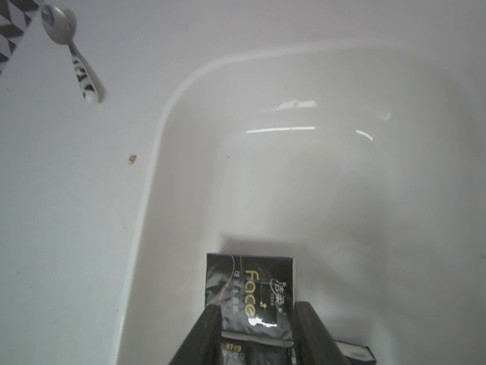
Nudging the silver spoon at 58,25 so it sits nearer the image's vertical centre line means moving it which way, right or left? Format: JSON
Answer: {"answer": "right"}
Scanning upward from the bottom edge of the image, which of the silver spoon at 58,25 or the black-and-white handle at 88,89 do you hit last? Format: JSON
Answer: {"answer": "the silver spoon"}
